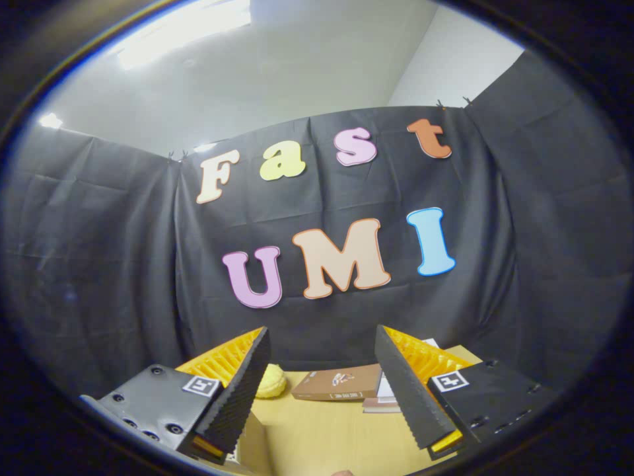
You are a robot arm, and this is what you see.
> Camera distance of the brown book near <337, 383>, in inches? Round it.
Roughly 21 inches.
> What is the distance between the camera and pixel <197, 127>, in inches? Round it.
Roughly 62 inches.
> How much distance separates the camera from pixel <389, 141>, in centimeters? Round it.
Roughly 98 centimeters.
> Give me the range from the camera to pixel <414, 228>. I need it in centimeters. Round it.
Roughly 87 centimeters.
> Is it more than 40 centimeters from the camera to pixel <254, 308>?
Yep.
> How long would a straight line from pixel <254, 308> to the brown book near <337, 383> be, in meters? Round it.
Roughly 0.59 meters.
